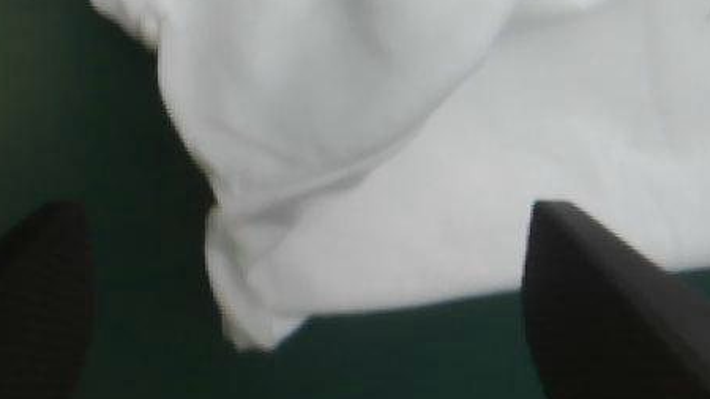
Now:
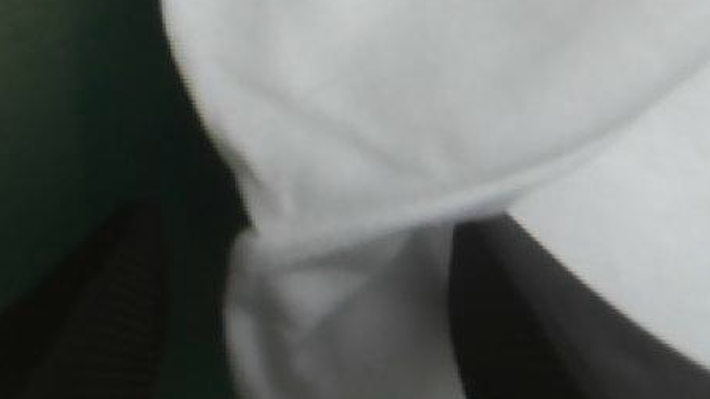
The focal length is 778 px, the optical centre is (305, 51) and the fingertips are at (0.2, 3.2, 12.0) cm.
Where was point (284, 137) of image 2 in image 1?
[233, 152]
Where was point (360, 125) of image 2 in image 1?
[273, 142]
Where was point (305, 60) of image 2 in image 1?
[242, 110]
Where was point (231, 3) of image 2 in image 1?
[198, 81]
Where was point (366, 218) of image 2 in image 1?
[278, 193]
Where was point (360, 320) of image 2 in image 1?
[286, 253]
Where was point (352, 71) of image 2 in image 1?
[268, 114]
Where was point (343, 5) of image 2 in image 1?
[260, 79]
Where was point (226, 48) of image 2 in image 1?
[199, 106]
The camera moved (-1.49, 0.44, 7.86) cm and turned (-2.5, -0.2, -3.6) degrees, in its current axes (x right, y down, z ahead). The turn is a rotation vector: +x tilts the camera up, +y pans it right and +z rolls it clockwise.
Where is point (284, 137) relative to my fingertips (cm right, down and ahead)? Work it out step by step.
In image 1: (233, 152)
Lens distortion: small
Corrected for the turn = (233, 152) rotated by (2.5, 0.2, 3.6) degrees = (231, 113)
Disparity in x = 231 - 284 = -53 px
Pixels from centre = 231 - 305 = -74 px
Depth = (focal length × move right - pixels from centre × move ahead) / disparity = (778 × (-1.49) - (-74) × 7.86) / (-53) = (-1159.22 - (-581.64)) / (-53) = -577.58 / (-53) = 10.9 cm
Right of the camera = (x - centre x) × depth / focal length = (284 - 305) × 10.9 / 778 = -0.3 cm
Down from the camera = (y - centre y) × depth / focal length = (137 - 51) × 10.9 / 778 = 1.2 cm
From the fingertips = (right, down, depth) - fingertips = (-0.3, 1.2, 10.9) - (0.2, 3.2, 12.0) = (-0.5, -2.0, -1.1) cm
Is that point where the fingertips would close? no
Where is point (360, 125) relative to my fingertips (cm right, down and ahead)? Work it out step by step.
In image 1: (273, 142)
Lens distortion: small
Corrected for the turn = (273, 142) rotated by (2.5, 0.2, 3.6) degrees = (271, 106)
Disparity in x = 271 - 360 = -89 px
Pixels from centre = 271 - 305 = -34 px
Depth = (focal length × move right - pixels from centre × move ahead) / disparity = (778 × (-1.49) - (-34) × 7.86) / (-89) = (-1159.22 - (-267.24)) / (-89) = -891.98 / (-89) = 10.0 cm
Right of the camera = (x - centre x) × depth / focal length = (360 - 305) × 10.0 / 778 = 0.7 cm
Down from the camera = (y - centre y) × depth / focal length = (125 - 51) × 10.0 / 778 = 1.0 cm
From the fingertips = (right, down, depth) - fingertips = (0.7, 1.0, 10.0) - (0.2, 3.2, 12.0) = (0.5, -2.2, -2.0) cm
Is that point where the fingertips would close? no
